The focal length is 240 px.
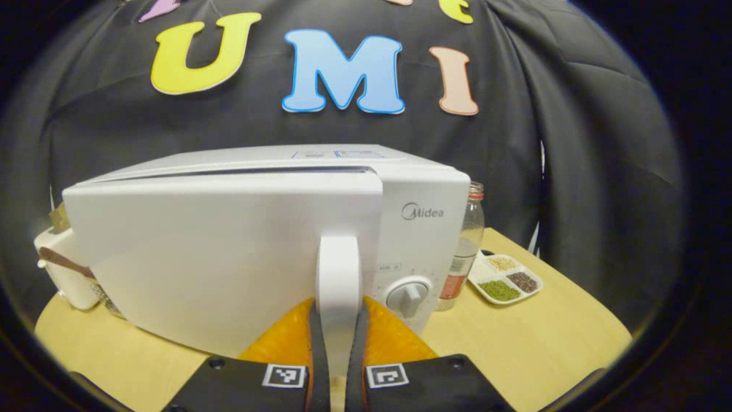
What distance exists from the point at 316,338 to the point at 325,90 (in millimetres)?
615

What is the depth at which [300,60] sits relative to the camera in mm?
491

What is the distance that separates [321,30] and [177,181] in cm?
66.7

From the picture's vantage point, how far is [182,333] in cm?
16.4

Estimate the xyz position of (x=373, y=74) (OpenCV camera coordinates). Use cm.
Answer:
(3.4, -41.9, 56.3)

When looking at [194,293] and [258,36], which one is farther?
[258,36]

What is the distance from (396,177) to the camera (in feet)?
0.550

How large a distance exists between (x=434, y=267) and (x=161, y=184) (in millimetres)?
236

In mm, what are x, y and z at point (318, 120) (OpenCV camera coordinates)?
(-118, -251, 556)

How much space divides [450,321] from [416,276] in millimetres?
216

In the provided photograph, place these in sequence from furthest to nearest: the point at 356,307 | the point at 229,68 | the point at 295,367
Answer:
the point at 229,68, the point at 356,307, the point at 295,367

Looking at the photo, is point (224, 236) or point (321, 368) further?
point (224, 236)

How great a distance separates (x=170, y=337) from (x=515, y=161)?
107.0cm

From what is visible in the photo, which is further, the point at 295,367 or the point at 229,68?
the point at 229,68

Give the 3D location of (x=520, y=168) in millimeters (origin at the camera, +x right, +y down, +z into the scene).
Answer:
(611, -162, 755)

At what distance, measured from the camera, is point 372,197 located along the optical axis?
0.435 feet

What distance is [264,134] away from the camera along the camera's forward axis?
20.50 inches

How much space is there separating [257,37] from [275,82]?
0.622 ft

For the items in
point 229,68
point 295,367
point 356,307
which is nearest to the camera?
point 295,367

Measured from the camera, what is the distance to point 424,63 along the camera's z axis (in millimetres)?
605

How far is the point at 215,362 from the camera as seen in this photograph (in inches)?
2.33

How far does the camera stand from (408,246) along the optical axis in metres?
0.187

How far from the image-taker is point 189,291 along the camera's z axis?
14.4 cm
